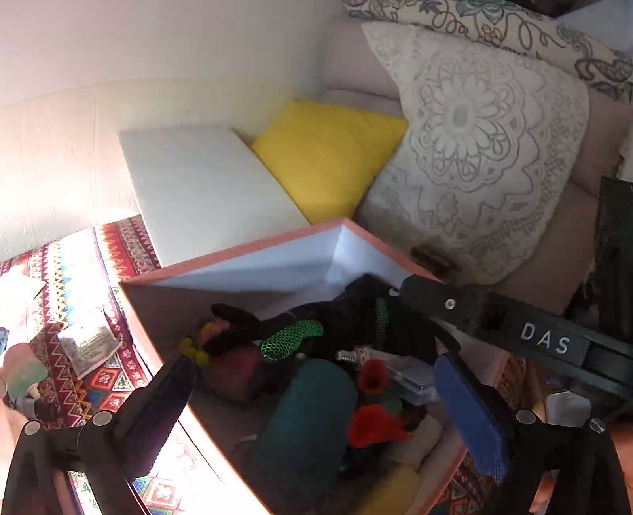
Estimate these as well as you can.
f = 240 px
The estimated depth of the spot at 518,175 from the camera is 43.3 cm.
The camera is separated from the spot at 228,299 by 35.0 cm.
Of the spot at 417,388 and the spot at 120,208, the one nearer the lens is the spot at 417,388.
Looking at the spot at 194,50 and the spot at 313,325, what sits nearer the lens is the spot at 313,325.
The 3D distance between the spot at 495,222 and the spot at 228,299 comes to 55.7 cm.
